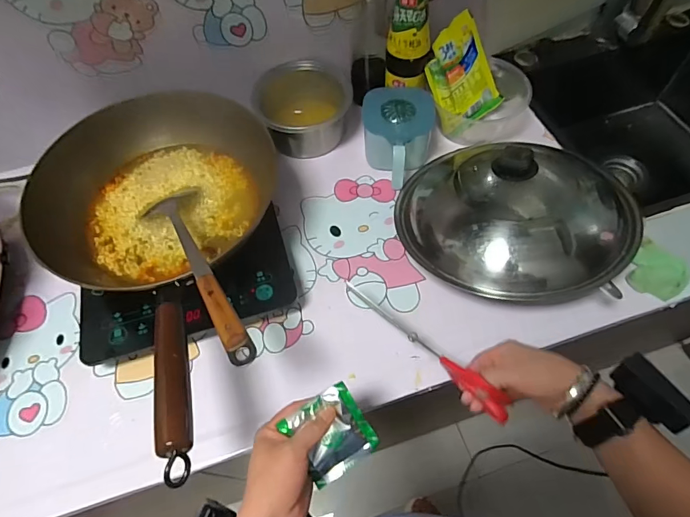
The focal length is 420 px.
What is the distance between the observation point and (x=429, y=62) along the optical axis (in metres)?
0.667

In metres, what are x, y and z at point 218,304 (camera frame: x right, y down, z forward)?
(-0.125, 0.045, 0.423)

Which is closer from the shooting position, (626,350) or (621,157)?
(621,157)

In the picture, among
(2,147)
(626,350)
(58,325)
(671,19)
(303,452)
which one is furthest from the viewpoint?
(626,350)

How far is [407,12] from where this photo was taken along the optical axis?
0.591 metres

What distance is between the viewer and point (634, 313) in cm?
55.5

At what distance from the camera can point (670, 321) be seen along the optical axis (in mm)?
1307

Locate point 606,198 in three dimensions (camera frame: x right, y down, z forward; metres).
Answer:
(0.358, -0.083, 0.574)

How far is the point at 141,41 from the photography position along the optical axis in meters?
0.629

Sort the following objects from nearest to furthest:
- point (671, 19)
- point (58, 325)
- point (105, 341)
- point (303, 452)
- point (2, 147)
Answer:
point (303, 452), point (105, 341), point (58, 325), point (2, 147), point (671, 19)

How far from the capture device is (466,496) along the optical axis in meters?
0.943

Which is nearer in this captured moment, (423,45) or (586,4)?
(423,45)

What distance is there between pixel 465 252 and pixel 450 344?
130mm

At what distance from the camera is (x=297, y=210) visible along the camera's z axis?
0.668 m

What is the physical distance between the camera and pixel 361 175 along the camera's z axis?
0.704m

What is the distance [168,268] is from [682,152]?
109.4 centimetres

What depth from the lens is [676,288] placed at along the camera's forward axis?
0.564 meters

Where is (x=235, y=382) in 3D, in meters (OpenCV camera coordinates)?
(-0.140, 0.159, 0.546)

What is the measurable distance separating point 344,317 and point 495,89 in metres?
0.481

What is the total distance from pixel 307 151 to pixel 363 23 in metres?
0.226

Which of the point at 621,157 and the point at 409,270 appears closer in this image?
the point at 409,270

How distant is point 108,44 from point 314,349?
53.6cm

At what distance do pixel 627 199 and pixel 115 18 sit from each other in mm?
753
